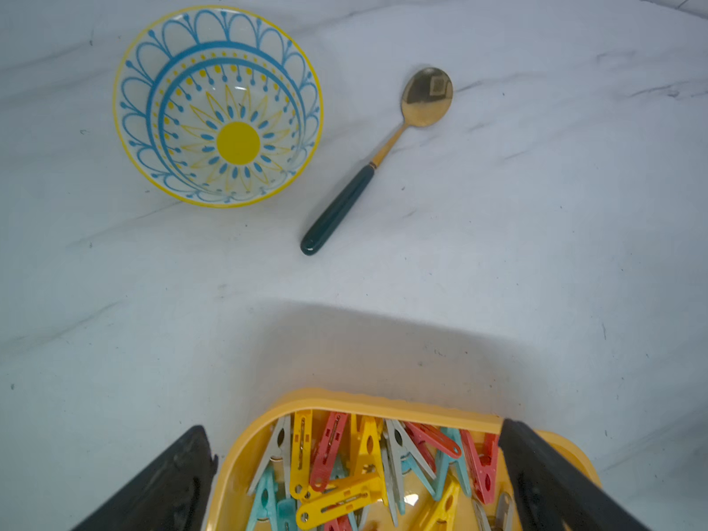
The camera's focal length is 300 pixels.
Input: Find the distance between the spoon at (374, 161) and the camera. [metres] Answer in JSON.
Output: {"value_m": 0.244}
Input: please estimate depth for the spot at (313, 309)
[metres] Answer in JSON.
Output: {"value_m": 0.232}
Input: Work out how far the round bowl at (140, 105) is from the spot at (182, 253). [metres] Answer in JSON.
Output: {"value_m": 0.092}
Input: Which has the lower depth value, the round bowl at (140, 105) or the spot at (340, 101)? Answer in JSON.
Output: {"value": "round bowl at (140, 105)"}
